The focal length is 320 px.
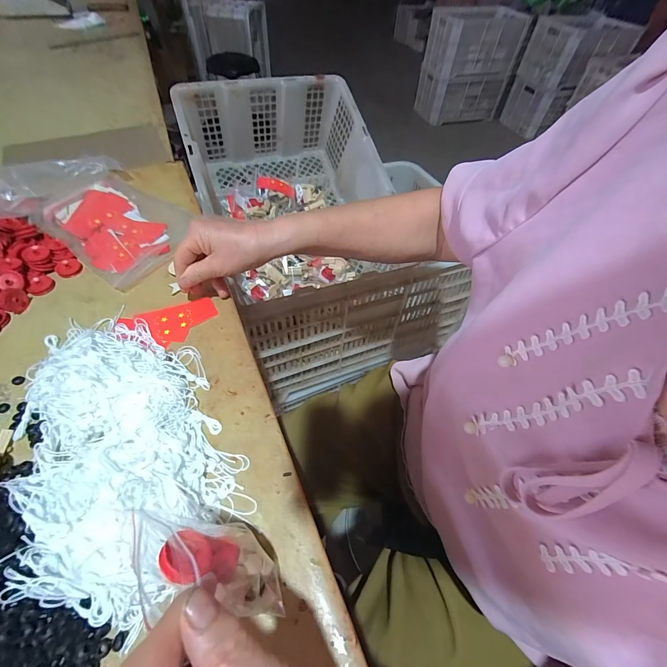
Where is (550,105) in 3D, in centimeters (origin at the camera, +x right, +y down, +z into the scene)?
(142.7, -149.8, 207.8)

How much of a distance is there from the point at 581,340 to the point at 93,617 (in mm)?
378

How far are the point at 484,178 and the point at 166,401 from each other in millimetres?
379

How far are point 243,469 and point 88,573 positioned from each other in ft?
0.396

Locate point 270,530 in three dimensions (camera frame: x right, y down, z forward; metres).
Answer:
(-0.052, 0.161, 0.259)

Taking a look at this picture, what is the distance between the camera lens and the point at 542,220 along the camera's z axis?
0.781 feet

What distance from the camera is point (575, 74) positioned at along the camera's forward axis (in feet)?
6.355

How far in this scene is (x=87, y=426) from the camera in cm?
28.6

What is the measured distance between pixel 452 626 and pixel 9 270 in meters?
0.641

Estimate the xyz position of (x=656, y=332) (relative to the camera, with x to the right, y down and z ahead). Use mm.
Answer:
(162, -1, 158)

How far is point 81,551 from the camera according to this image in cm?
22.8

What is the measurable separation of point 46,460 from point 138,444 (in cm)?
7.8

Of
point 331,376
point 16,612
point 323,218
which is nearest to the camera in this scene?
point 16,612

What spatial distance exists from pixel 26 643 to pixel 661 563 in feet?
1.251

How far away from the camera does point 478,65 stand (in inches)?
80.62

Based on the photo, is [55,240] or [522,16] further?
[522,16]

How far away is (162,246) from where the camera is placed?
1.478 feet

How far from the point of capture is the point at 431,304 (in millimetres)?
717

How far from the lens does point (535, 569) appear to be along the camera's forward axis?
224mm

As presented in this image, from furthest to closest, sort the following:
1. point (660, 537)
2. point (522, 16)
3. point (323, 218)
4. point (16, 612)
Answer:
point (522, 16), point (323, 218), point (16, 612), point (660, 537)

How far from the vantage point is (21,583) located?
219 millimetres

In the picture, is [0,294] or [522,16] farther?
[522,16]

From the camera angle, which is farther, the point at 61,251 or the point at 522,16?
the point at 522,16
